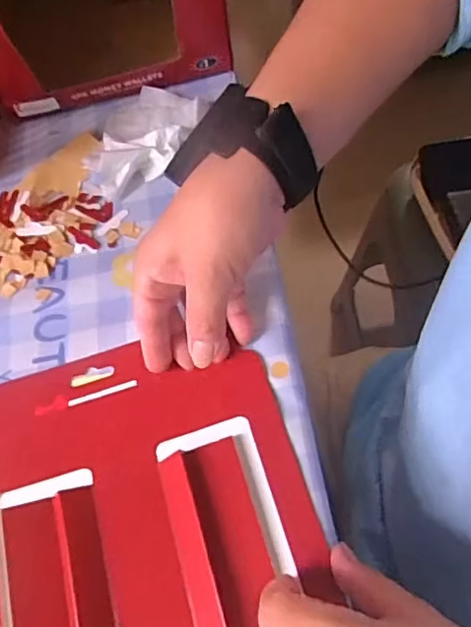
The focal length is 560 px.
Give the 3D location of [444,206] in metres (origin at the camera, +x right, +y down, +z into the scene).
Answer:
(0.281, -0.146, 0.746)

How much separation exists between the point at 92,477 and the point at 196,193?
18.0 centimetres

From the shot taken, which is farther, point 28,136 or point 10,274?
point 28,136

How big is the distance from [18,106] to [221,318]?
300 millimetres

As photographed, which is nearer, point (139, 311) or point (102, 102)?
point (139, 311)

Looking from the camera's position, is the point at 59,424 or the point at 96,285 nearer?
the point at 59,424

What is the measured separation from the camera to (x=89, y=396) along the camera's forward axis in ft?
1.18

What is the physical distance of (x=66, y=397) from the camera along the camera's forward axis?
36.0cm

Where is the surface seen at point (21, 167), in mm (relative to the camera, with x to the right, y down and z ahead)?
(-179, -122, 459)

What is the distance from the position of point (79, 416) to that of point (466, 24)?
1.074 ft

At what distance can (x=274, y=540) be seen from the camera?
0.31 m

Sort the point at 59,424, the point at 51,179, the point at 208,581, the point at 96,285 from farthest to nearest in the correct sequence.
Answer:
the point at 51,179
the point at 96,285
the point at 59,424
the point at 208,581

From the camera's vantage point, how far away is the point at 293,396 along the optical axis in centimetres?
34.4

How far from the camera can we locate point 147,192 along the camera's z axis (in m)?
0.43

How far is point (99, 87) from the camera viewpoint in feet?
1.51

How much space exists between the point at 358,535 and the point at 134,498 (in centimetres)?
19.5

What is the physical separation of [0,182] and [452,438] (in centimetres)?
39.0

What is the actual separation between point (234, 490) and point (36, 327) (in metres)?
0.17

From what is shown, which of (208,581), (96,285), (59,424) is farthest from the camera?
(96,285)

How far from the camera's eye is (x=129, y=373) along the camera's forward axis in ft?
1.19

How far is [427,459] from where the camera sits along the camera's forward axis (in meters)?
0.38

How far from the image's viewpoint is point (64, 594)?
1.002 feet

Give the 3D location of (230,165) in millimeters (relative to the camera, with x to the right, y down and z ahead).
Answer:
(-3, -74, 274)
